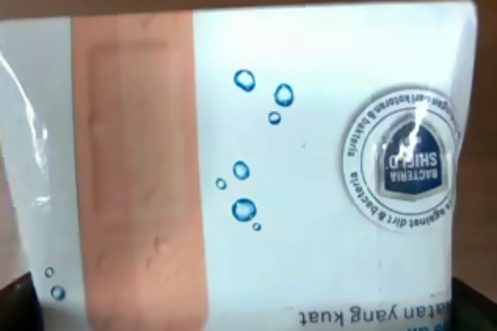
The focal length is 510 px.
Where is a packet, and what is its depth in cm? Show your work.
Pixel: (232, 137)
Opposite edges: (16, 212), (454, 196)
Span in the image = √((454 − 16)² + (212 − 196)²) = 438 px
Physical span ≈ 7.2 cm
Depth = focal length × physical span ÷ span in the image = 510 × 7.2 ÷ 438 = 8.4 cm
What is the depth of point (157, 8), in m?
0.271
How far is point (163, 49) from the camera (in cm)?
8.2
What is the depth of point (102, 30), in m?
0.082
